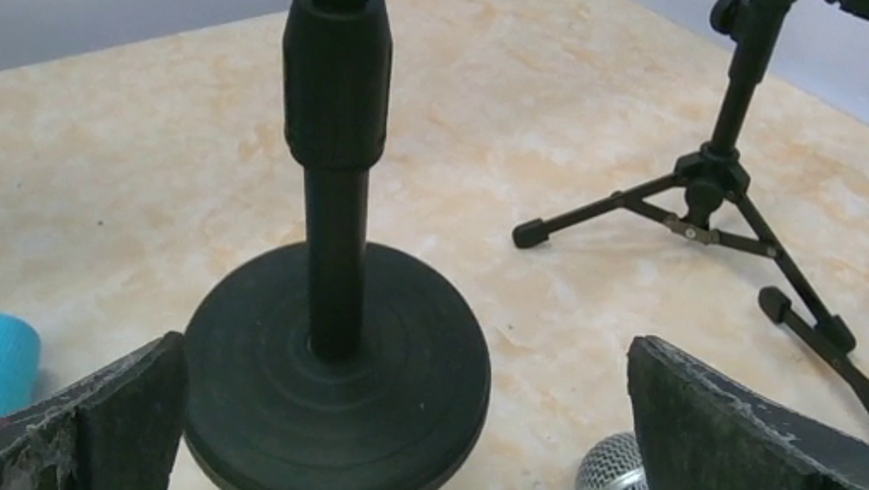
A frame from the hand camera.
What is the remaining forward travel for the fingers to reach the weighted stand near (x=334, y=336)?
Approximately 5.1 centimetres
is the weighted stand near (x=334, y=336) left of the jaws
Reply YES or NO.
YES
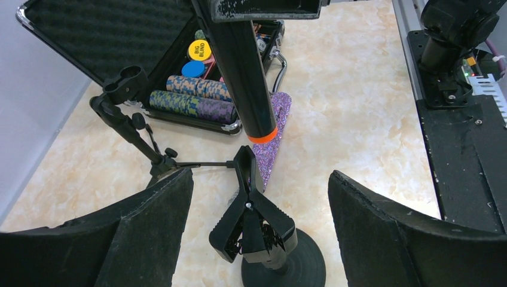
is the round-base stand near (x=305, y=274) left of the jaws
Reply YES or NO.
NO
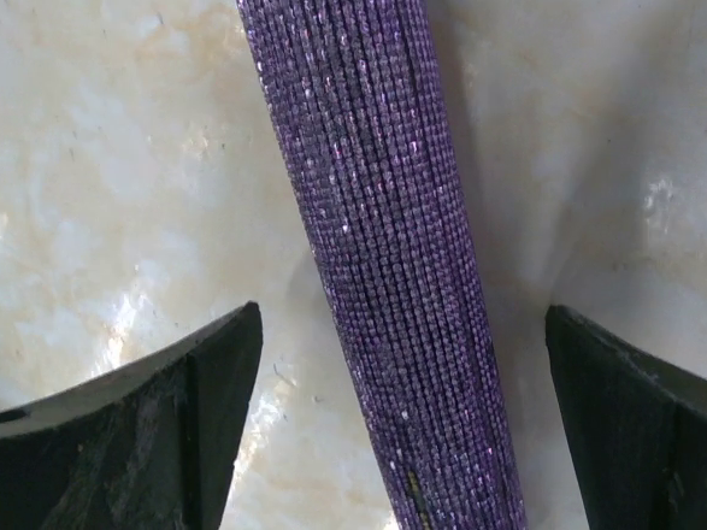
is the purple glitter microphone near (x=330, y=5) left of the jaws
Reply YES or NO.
YES
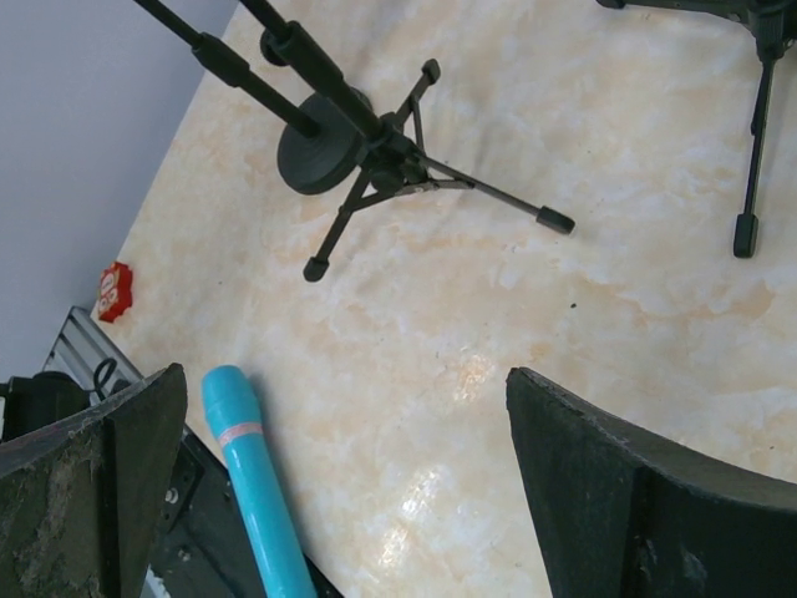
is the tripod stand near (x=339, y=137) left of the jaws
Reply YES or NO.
YES
